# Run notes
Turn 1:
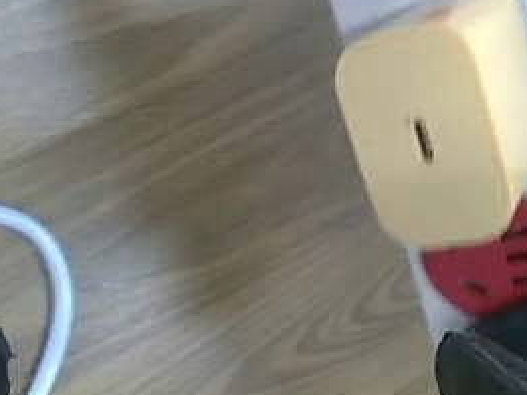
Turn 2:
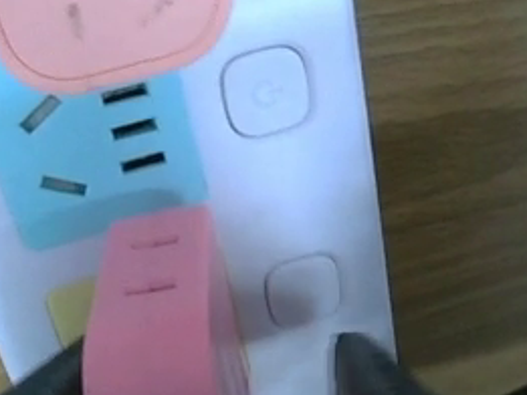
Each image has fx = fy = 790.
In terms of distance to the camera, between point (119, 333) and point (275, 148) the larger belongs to point (275, 148).
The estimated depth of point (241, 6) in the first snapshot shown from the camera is 30.1 centimetres.
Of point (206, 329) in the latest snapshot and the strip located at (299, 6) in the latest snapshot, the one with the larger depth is the strip located at (299, 6) in the latest snapshot.
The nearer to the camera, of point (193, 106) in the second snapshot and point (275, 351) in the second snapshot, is point (193, 106) in the second snapshot.
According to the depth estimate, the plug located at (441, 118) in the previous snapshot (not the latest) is 14.4 centimetres from the camera.
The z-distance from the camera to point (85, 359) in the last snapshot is 9.8 centimetres.
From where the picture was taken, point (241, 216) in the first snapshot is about 30.6 centimetres away.
